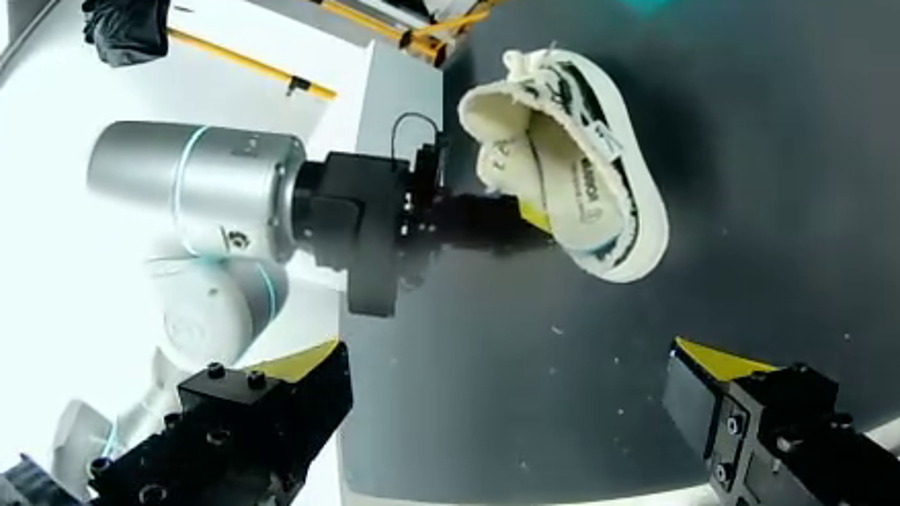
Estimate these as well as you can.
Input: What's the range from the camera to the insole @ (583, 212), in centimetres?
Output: 33.1 cm
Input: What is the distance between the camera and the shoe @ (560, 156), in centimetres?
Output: 35.2 cm
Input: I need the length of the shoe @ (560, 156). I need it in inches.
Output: 7.0 in
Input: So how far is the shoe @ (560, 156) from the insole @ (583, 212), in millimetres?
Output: 52 mm
